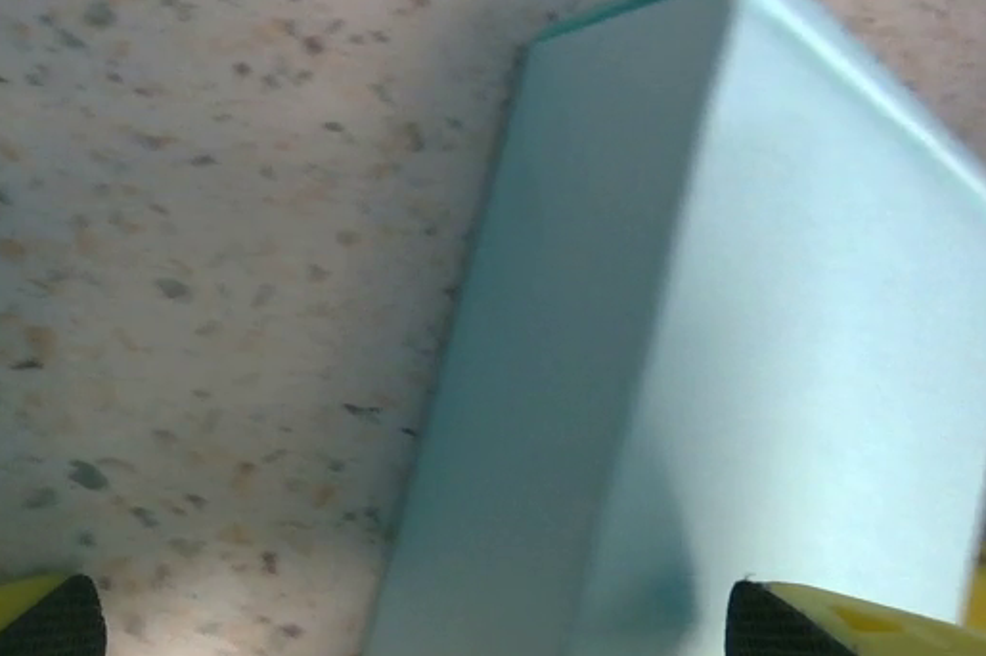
For the box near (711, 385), what's the left/right correction for the gripper?

0.037 m right

find the forward offset of the box from the fingertips along the approach axis

0.014 m

In the image seen by the wrist camera, must the arm shift upward or downward to aim at the box?

up

